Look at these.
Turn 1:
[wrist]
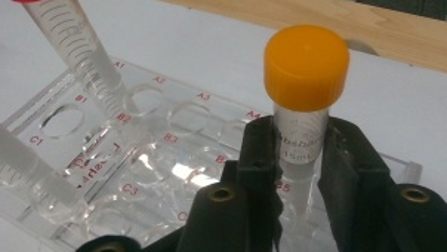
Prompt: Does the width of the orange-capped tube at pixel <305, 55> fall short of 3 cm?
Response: Yes

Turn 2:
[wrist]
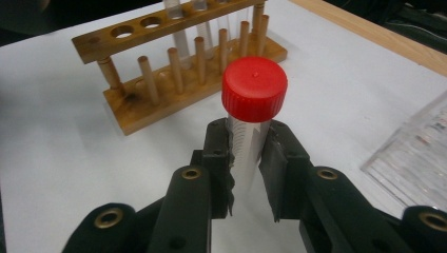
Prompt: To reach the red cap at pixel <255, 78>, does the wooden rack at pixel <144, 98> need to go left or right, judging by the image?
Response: Right

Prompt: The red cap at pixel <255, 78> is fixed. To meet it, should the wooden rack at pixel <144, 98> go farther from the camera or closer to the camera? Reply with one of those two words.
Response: Closer

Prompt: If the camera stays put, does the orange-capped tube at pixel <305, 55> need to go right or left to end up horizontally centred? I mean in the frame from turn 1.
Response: Left

